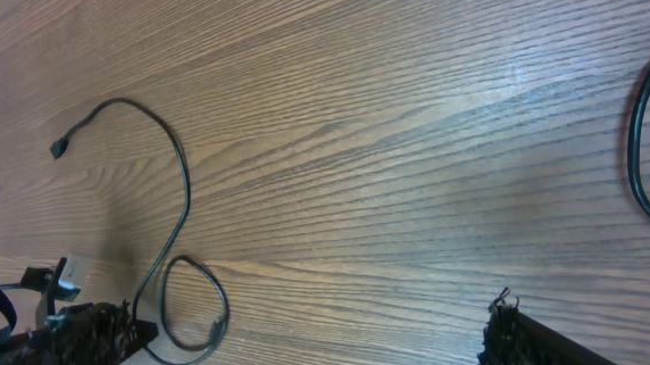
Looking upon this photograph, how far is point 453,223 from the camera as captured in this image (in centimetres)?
27.3

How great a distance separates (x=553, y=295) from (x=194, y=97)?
355mm

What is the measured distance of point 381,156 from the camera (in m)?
0.294

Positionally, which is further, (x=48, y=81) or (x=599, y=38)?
(x=48, y=81)

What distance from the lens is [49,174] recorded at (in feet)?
1.706

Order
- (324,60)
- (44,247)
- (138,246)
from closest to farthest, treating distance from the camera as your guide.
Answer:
1. (324,60)
2. (138,246)
3. (44,247)

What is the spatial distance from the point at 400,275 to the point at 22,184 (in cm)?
60.6

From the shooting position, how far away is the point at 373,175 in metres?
0.298

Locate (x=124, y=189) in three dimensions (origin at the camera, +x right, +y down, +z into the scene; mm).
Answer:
(-248, 8, 443)

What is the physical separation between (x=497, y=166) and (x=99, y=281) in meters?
0.506

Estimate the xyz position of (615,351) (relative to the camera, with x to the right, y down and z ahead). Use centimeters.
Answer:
(18.2, 10.7, 23.6)

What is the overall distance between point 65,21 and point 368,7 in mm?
425

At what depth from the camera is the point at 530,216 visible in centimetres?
25.1

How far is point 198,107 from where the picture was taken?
1.237 feet

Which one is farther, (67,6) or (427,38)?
(67,6)

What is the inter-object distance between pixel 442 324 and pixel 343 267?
8.9 cm

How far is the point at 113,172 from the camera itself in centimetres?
45.1

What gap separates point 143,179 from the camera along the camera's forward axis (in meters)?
0.425

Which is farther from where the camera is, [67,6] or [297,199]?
[67,6]

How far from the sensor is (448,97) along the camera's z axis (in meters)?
0.268

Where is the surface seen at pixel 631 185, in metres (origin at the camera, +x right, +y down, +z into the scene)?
(0.182, 0.002, 0.226)

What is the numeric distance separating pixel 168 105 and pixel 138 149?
0.074 m

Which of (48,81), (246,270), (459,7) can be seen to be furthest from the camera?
(48,81)
